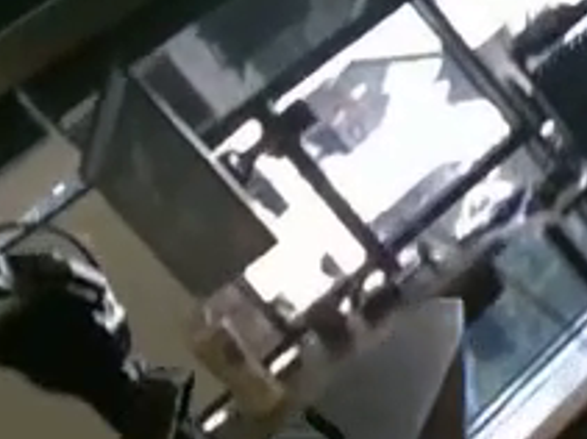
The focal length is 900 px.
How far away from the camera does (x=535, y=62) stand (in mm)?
2488

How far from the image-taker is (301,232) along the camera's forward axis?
11.658ft

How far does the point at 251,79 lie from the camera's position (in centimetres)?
391.7

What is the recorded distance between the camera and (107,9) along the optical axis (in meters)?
3.795

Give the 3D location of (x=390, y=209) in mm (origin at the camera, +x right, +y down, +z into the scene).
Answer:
(427, -43, 3863)

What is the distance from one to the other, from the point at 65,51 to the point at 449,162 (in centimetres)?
160.8

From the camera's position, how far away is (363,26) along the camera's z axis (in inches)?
155.71

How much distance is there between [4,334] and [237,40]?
3.332 meters

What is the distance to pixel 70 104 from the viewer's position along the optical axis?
3.762m

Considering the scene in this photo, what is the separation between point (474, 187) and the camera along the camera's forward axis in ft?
12.637

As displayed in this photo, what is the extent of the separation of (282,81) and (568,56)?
5.480 ft

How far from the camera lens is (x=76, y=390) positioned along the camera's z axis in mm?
711

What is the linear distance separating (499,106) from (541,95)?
1419 millimetres

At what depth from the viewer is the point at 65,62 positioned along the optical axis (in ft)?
12.382

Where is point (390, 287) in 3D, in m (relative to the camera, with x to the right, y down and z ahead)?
(0.164, 0.111, 1.484)

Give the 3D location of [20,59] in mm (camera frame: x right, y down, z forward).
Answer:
(-1024, -625, 3745)
